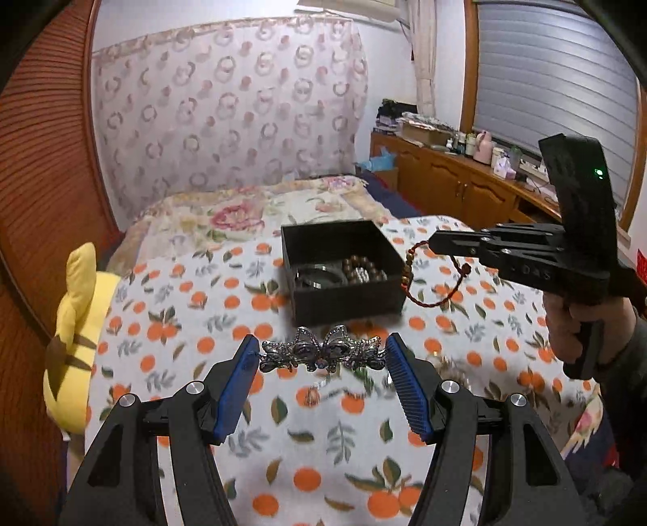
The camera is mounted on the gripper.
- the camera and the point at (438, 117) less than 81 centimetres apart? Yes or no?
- no
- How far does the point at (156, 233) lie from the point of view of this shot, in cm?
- Roughly 89.6 centimetres from the viewpoint.
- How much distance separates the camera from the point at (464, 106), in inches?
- Somewhere near 56.3 inches.
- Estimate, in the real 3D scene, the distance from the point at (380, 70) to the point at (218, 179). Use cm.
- Around 179.6 centimetres, point to point.
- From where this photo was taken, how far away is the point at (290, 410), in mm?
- About 193 millimetres.
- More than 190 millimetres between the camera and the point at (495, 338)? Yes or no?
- yes
